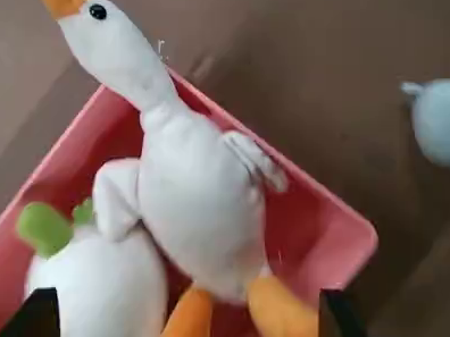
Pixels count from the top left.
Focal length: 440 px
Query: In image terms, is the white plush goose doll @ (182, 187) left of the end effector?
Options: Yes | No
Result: Yes
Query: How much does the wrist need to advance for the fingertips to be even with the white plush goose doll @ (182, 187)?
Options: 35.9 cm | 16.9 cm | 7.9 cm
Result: 16.9 cm
